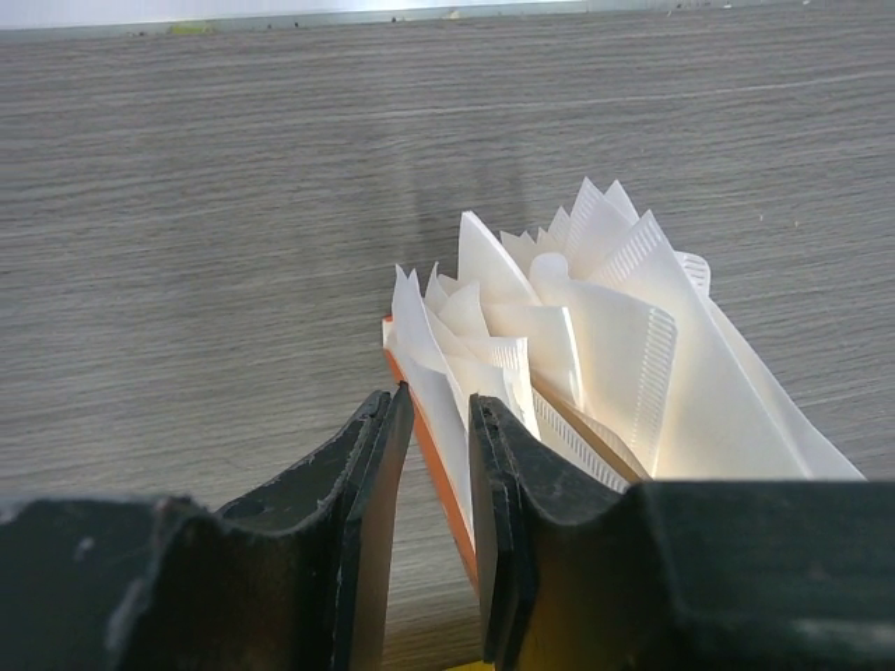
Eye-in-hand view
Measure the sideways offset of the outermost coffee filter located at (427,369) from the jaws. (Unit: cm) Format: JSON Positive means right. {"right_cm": -0.3}
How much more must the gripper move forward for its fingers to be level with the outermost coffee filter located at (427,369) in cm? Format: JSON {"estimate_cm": 2.2}
